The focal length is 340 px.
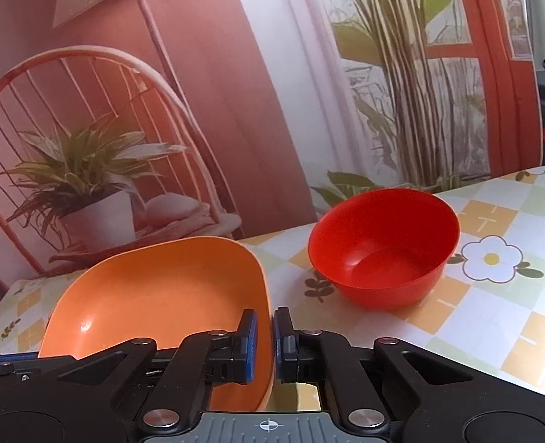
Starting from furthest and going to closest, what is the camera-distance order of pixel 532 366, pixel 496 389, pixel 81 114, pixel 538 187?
pixel 81 114 > pixel 538 187 > pixel 532 366 > pixel 496 389

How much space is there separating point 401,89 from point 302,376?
1.395 ft

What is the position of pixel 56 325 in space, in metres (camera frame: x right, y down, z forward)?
(-0.124, 0.059, 0.166)

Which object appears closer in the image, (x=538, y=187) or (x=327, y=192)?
(x=538, y=187)

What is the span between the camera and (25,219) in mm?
501

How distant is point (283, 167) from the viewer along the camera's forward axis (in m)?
0.489

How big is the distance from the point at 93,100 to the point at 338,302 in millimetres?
395

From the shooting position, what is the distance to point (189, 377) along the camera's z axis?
7.0cm

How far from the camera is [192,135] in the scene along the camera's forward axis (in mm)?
455

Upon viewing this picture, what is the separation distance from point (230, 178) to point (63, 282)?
0.316 metres

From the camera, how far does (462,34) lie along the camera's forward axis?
1.205ft

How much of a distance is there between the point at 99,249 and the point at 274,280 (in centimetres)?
37.7

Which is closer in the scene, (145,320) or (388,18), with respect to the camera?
(145,320)

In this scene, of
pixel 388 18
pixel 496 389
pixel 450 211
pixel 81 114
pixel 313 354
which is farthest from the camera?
pixel 81 114

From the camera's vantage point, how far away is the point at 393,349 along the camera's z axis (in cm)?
8.4

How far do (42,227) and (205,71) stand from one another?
394 mm

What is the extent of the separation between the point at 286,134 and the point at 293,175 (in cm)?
6.1

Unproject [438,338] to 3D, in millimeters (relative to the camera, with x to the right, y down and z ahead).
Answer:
(118, 82, 217)

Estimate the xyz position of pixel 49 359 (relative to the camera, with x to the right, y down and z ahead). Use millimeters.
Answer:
(-116, 71, 144)

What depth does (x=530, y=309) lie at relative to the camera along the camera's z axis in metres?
0.200

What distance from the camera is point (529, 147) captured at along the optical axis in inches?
16.96

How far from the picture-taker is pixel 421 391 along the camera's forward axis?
61mm

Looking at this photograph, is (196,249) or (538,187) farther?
(538,187)
